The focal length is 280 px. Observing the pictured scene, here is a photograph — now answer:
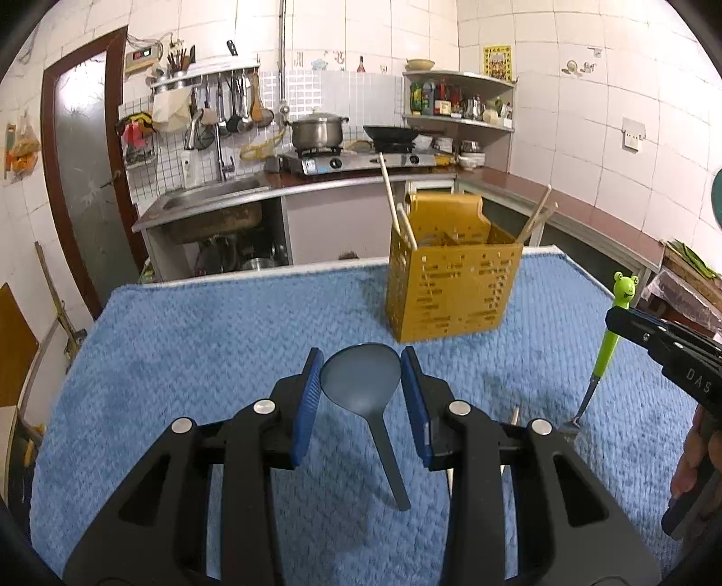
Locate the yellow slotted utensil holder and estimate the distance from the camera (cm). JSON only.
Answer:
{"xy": [451, 288], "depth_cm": 30.4}

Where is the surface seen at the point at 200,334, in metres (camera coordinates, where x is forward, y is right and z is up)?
(0.337, -0.221, -0.065)

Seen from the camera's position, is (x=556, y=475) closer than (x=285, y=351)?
Yes

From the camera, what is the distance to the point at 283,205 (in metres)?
1.052

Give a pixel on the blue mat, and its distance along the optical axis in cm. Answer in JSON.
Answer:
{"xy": [203, 351], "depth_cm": 31.2}

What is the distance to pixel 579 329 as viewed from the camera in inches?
13.65

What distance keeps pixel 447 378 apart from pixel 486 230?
0.682 ft

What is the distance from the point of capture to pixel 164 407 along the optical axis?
23.4 cm

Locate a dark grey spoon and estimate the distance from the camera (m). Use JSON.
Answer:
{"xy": [361, 382], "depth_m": 0.109}

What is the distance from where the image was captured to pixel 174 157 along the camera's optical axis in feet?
3.726

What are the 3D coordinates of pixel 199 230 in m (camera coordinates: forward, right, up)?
(0.981, -0.653, 0.232)

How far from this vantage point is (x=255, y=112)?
3.798ft

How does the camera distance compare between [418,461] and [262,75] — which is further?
[262,75]

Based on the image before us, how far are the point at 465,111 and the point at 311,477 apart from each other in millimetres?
1902

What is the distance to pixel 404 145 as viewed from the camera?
1.314 metres

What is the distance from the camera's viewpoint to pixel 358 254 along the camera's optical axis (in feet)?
4.567

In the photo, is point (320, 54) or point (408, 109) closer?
point (320, 54)

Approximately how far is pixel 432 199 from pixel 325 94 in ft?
4.819

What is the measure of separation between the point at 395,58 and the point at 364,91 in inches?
14.01

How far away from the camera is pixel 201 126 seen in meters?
1.079
